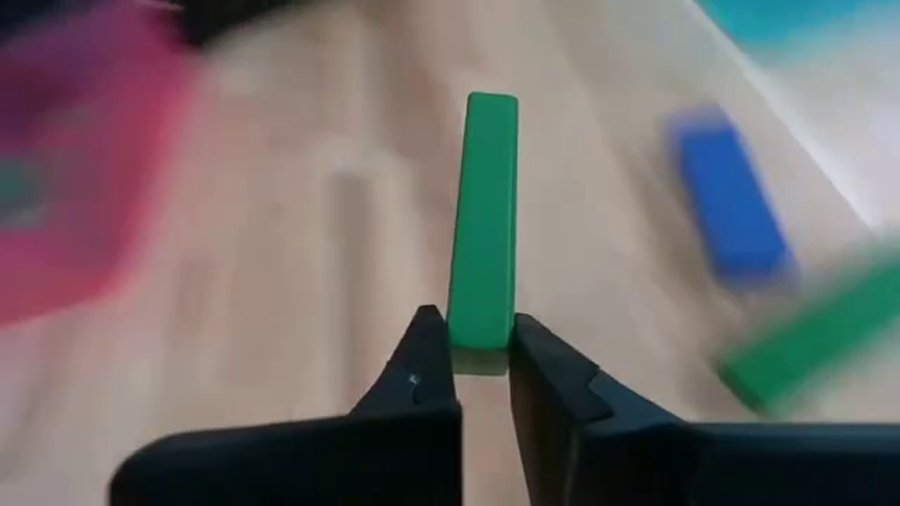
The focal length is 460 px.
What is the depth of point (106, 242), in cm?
27.4
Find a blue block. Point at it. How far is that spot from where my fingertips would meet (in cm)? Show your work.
Where the fingertips would meet: pixel (503, 331), depth ≈ 10.9 cm
Blue block: pixel (751, 257), depth ≈ 16.4 cm
Forward = object depth − fingertip depth = 16.4 − 10.9 = 5.5 cm
Right of the fingertips ≈ 9.5 cm
Down from the fingertips ≈ -1.7 cm
Straight-line distance = √(forward² + right² + down²) = √(5.5² + 9.5² + (-1.7)²) = 11.1 cm
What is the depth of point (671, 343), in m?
0.171
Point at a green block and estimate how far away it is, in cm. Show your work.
Position in the image: (483, 273)
Edge pixels: (455, 220), (514, 222)
Size in pixels = √((514 − 455)² + (222 − 220)²) = 59 px
Physical size ≈ 1.4 cm
Distance from the camera = focal length × physical size ÷ size in pixels = 460 × 1.4 ÷ 59 = 10.9 cm
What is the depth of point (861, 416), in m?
0.144
